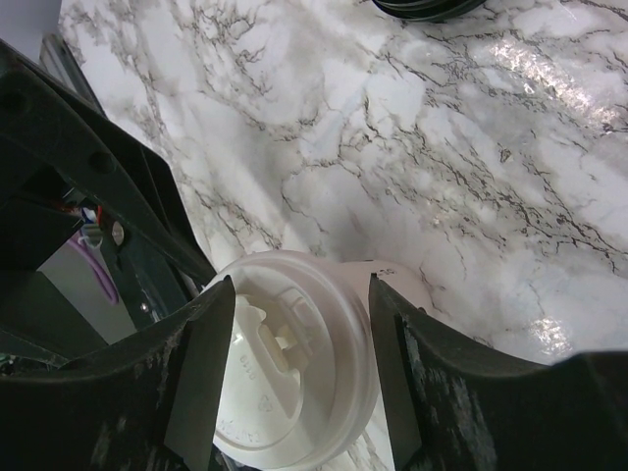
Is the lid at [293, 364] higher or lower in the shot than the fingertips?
Lower.
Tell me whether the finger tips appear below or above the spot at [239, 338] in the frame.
Above.
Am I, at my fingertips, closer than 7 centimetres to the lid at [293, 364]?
Yep.
